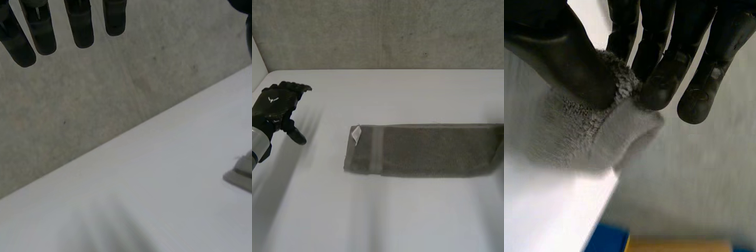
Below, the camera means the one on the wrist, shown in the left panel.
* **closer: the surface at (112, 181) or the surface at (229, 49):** the surface at (112, 181)
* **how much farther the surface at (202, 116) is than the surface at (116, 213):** 218 mm
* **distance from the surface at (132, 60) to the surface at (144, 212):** 473 mm
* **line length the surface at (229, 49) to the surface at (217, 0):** 155 mm
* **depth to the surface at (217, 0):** 756 mm
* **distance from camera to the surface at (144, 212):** 316 mm
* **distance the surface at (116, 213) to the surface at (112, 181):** 106 mm
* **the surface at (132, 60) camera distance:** 687 mm
